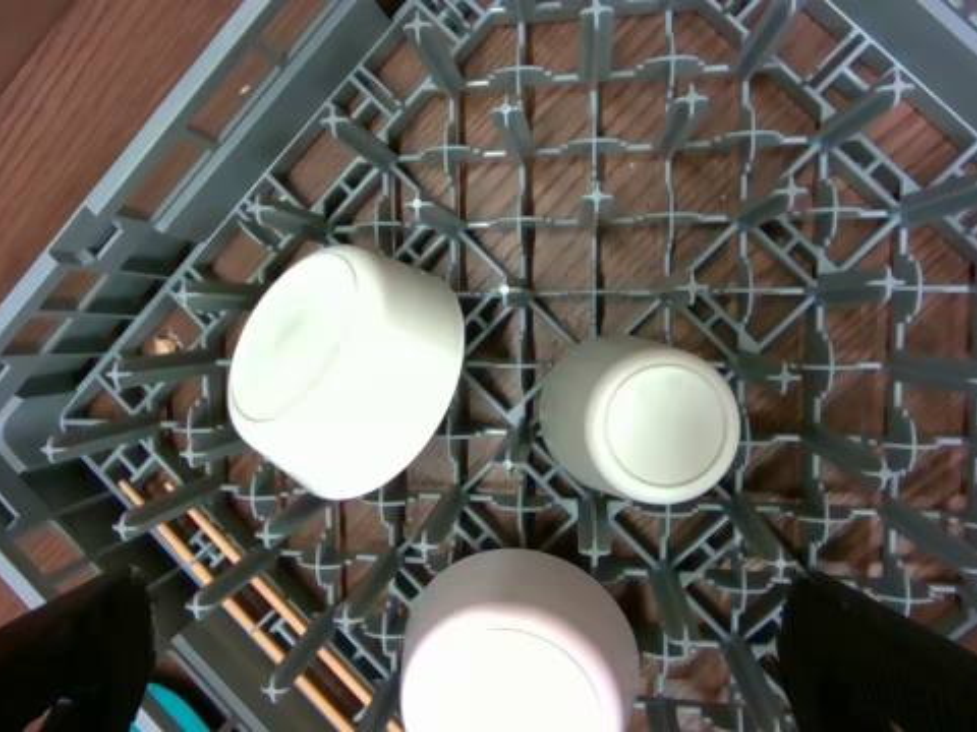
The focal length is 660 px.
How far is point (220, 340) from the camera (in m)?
0.400
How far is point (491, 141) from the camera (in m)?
0.358
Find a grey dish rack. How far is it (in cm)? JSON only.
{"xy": [78, 454], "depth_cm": 37.0}
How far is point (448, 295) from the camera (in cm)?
30.6
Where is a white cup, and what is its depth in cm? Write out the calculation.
Location: (345, 364)
Opposite edges: (291, 475), (397, 264)
Apparent span = √((397 - 291)² + (475 - 264)²) = 236 px
Physical span ≈ 10.0 cm
Depth = focal length · physical span / apparent span = 660 · 10.0 / 236 = 28.0 cm
